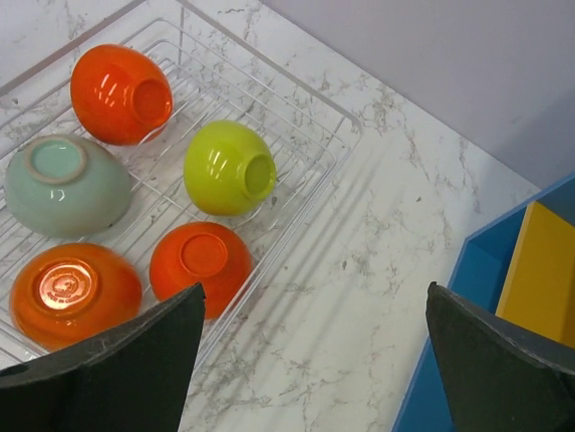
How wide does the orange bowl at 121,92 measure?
100 mm
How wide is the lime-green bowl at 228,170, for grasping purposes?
97 mm
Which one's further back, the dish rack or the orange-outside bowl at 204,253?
the dish rack
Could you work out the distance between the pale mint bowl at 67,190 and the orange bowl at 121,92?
114 mm
